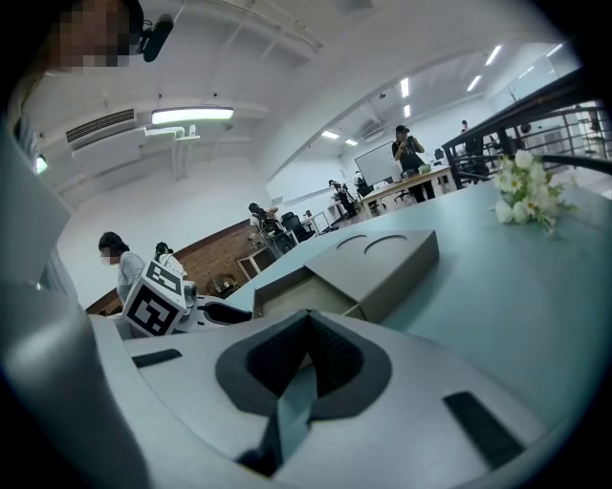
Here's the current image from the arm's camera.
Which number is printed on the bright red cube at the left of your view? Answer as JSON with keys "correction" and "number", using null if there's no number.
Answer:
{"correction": "The cube is white with black square marker patterns, not bright red, and no number is visible on it.", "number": null}
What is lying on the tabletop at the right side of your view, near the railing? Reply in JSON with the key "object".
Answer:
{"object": "bunch of white flowers"}
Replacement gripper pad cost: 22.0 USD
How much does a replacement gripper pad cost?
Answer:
A replacement gripper pad costs 22.0 USD.
i need the depth for the point at 286,292
Answer in feet. Answer in JSON.
Answer:
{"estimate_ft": 1.1}
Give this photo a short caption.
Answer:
Gripper at work in a busy workshop
